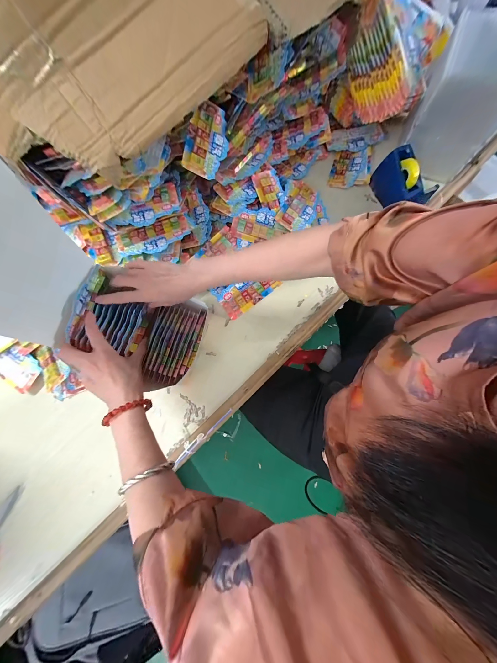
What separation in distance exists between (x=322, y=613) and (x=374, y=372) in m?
0.206

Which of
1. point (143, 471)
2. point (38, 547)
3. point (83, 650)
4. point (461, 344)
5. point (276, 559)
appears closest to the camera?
point (276, 559)

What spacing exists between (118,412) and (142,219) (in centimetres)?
35.5

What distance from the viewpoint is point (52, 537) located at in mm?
381

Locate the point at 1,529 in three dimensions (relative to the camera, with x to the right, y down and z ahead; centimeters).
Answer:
(-44.0, 35.1, 38.2)

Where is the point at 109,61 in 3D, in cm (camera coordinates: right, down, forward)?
(-16.7, -32.4, 25.9)

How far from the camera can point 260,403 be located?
1.748 ft

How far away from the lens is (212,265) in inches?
12.33

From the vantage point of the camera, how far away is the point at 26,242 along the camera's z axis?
0.328 metres

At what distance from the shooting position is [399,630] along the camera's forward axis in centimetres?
11.6

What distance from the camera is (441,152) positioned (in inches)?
19.17

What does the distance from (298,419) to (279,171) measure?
0.595 metres

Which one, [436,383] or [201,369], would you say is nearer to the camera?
[436,383]

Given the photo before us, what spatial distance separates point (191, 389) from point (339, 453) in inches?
11.81

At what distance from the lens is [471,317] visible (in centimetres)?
17.6

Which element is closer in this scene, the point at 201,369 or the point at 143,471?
the point at 143,471

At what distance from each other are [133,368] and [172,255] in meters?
0.245

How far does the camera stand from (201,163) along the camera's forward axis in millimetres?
413

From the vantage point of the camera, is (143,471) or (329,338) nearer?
(143,471)

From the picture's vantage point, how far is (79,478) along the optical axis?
404 mm

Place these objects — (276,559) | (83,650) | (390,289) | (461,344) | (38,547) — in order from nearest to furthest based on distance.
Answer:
1. (276,559)
2. (461,344)
3. (390,289)
4. (38,547)
5. (83,650)

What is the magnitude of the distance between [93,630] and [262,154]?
57.10 inches

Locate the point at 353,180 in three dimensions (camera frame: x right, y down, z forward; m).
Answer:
(0.262, -0.376, 0.537)
